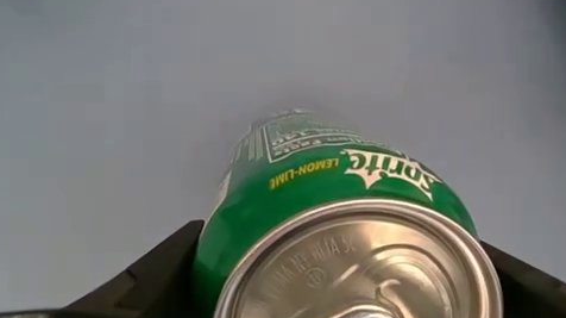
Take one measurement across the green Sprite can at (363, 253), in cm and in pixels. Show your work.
Physical size: about 5.6 cm
Opposite edges: (196, 253), (484, 253)
Size in pixels = 484 - 196 = 288 px
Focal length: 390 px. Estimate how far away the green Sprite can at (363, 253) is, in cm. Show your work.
Distance from the camera = focal length * physical size / size in pixels = 390 * 5.6 / 288 = 7.6 cm
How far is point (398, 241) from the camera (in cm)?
6.9
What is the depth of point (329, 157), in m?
0.074
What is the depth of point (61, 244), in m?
0.177
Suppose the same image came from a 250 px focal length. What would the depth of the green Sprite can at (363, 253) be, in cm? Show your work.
Distance from the camera = focal length * physical size / size in pixels = 250 * 5.6 / 288 = 4.9 cm
